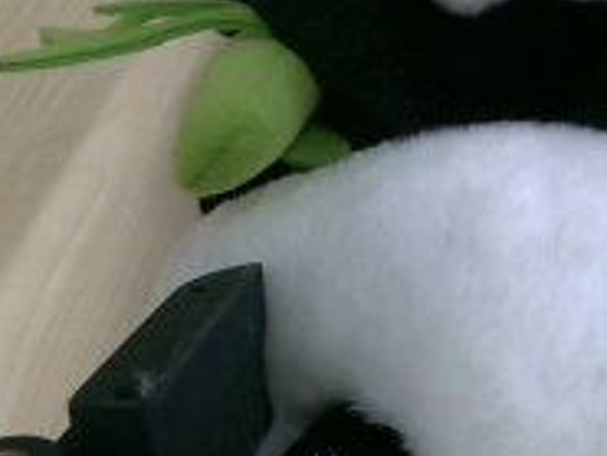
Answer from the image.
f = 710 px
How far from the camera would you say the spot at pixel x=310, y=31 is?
4.8 inches.

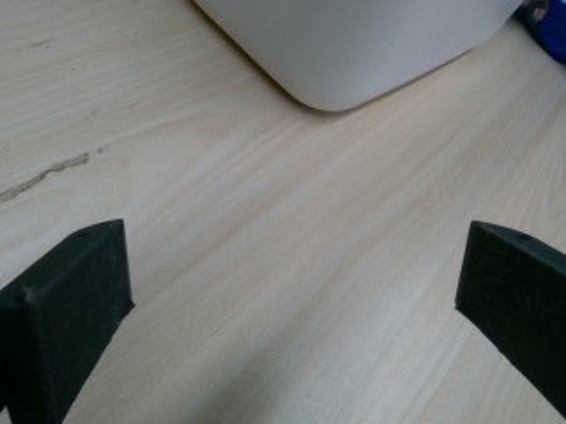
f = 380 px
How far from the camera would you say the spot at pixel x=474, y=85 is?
12.3 inches.

